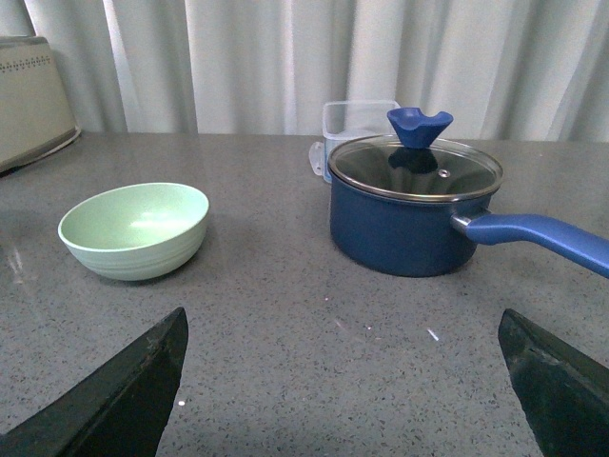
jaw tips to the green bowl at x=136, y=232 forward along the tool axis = 0.29 meters
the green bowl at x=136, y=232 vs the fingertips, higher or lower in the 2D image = Higher
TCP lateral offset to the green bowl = Left: 0.20 meters
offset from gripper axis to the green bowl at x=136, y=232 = Left: 0.20 meters; down: 0.14 meters
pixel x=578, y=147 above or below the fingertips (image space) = Above
